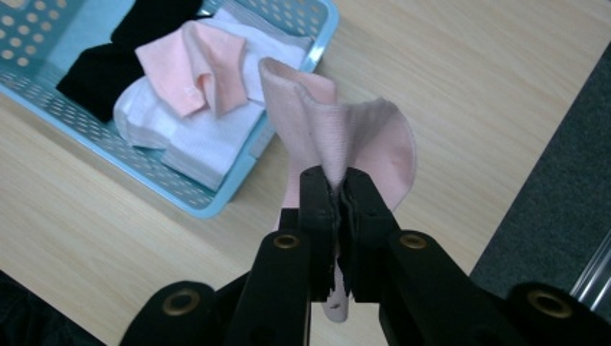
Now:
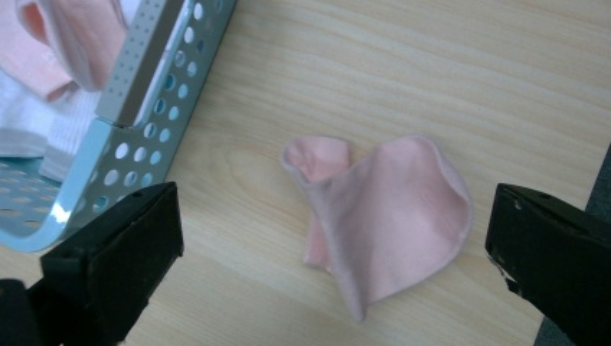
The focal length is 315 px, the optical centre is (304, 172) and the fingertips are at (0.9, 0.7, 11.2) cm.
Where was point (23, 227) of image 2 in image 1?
[191, 202]
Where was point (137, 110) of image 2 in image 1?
[265, 150]
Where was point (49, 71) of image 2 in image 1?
[188, 100]
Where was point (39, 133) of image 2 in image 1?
[163, 134]
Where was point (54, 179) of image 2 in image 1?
[172, 167]
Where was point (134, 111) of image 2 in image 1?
[264, 151]
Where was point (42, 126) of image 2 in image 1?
[166, 129]
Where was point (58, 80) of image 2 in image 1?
[193, 107]
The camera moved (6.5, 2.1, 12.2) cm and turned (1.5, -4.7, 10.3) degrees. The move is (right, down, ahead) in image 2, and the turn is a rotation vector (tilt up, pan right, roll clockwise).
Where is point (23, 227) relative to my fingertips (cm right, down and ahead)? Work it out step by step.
In image 1: (191, 202)
Lens distortion: small
Corrected for the turn = (191, 202) rotated by (-1.5, 4.7, -10.3) degrees = (227, 227)
Disparity in x = 227 - 23 = 204 px
Pixels from centre = 227 - 304 = -77 px
Depth = (focal length * move right - pixels from centre * move ahead) / disparity = (315 * 6.5 - (-77) * 12.2) / 204 = (2047.5 - (-939.4)) / 204 = 2986.9 / 204 = 14.6 cm
Right of the camera: about -13.2 cm
Down from the camera: about 2.6 cm
From the fingertips = (right, down, depth) - fingertips = (-13.2, 2.6, 14.6) - (0.9, 0.7, 11.2) = (-14.1, 1.9, 3.4) cm
Between the fingers? no
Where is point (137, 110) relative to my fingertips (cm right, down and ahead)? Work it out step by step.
In image 1: (265, 150)
Lens distortion: small
Corrected for the turn = (265, 150) rotated by (-1.5, 4.7, -10.3) degrees = (288, 163)
Disparity in x = 288 - 137 = 151 px
Pixels from centre = 288 - 304 = -16 px
Depth = (focal length * move right - pixels from centre * move ahead) / disparity = (315 * 6.5 - (-16) * 12.2) / 151 = (2047.5 - (-195.2)) / 151 = 2242.7 / 151 = 14.9 cm
Right of the camera = (x - centre x) * depth / focal length = (137 - 304) * 14.9 / 315 = -7.9 cm
Down from the camera = (y - centre y) * depth / focal length = (110 - 172) * 14.9 / 315 = -2.9 cm
From the fingertips = (right, down, depth) - fingertips = (-7.9, -2.9, 14.9) - (0.9, 0.7, 11.2) = (-8.8, -3.6, 3.7) cm
Between the fingers? no
